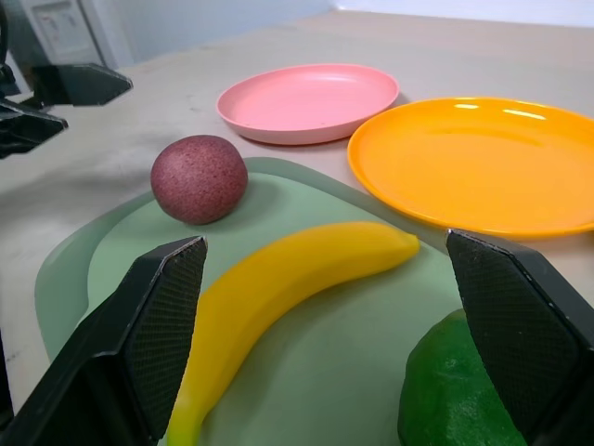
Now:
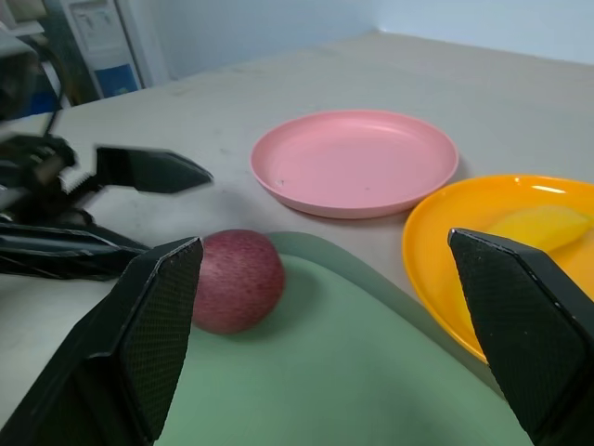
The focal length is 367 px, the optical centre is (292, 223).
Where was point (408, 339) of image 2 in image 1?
[352, 213]
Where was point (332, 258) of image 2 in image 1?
[290, 170]
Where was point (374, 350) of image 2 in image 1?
[324, 223]
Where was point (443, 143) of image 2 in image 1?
[387, 83]
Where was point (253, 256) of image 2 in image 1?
[217, 150]
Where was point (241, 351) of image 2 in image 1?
[213, 235]
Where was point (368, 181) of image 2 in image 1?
[322, 117]
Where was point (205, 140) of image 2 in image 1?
[175, 103]
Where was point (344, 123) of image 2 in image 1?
[302, 78]
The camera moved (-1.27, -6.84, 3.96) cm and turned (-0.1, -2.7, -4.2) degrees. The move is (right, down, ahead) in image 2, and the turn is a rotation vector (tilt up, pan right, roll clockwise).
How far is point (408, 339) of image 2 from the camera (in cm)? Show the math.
Same point in image 1: (352, 213)
Lens distortion: small
With the camera's turn undone = (352, 213) rotated by (0.1, 2.7, 4.2) degrees = (370, 217)
Shift in y = 217 − 339 = -122 px
Pixels from centre = 217 − 223 = -6 px
Depth = (focal length × move down − pixels from centre × move ahead) ÷ shift = (367 × (-6.84) − (-6) × 3.96) ÷ (-122) = (-2510.28 − (-23.76)) ÷ (-122) = -2486.52 ÷ (-122) = 20.4 cm
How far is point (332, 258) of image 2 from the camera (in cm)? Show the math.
Same point in image 1: (290, 170)
Lens distortion: small
With the camera's turn undone = (290, 170) rotated by (0.1, 2.7, 4.2) degrees = (311, 170)
Shift in y = 170 − 258 = -88 px
Pixels from centre = 170 − 223 = -53 px
Depth = (focal length × move down − pixels from centre × move ahead) ÷ shift = (367 × (-6.84) − (-53) × 3.96) ÷ (-88) = (-2510.28 − (-209.88)) ÷ (-88) = -2300.4 ÷ (-88) = 26.1 cm
